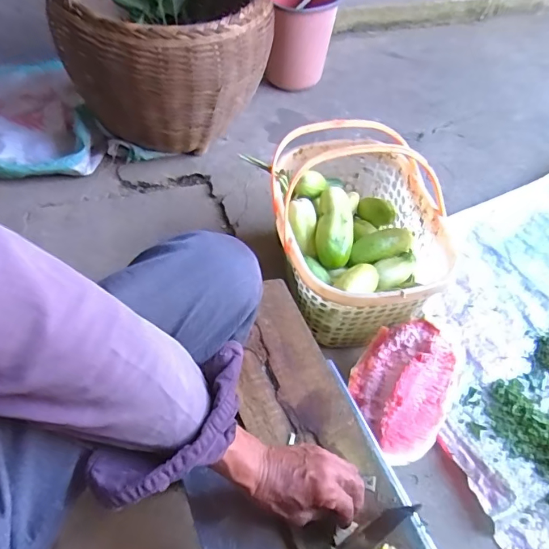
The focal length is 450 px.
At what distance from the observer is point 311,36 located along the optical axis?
1.33 metres

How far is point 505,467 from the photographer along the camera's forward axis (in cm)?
80.0

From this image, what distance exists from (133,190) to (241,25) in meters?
0.47

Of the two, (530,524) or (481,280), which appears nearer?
(530,524)

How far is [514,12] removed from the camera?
6.827 ft

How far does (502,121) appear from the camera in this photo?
1.48m

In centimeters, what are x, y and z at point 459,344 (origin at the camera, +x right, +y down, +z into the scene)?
(38.3, 14.5, 93.7)

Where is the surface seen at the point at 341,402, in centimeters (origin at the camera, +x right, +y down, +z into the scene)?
(9.2, 17.7, 62.3)

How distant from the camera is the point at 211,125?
111.8 centimetres

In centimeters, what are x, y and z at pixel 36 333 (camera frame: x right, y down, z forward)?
(-14.2, 3.5, 27.1)

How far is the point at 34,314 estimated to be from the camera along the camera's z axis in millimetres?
266

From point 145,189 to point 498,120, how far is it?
3.790 ft

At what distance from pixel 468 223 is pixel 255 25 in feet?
2.29

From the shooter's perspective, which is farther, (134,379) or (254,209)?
(254,209)

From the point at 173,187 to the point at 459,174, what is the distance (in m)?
0.81

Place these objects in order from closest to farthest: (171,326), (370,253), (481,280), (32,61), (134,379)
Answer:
1. (134,379)
2. (171,326)
3. (370,253)
4. (481,280)
5. (32,61)

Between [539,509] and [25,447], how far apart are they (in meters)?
0.81

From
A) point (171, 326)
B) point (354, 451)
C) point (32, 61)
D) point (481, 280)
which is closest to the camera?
point (171, 326)

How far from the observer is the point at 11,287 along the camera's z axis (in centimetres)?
25.5

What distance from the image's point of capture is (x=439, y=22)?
191.0 cm

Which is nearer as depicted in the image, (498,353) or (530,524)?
(530,524)

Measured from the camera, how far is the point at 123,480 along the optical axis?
0.38m

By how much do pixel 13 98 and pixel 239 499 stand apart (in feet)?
4.42
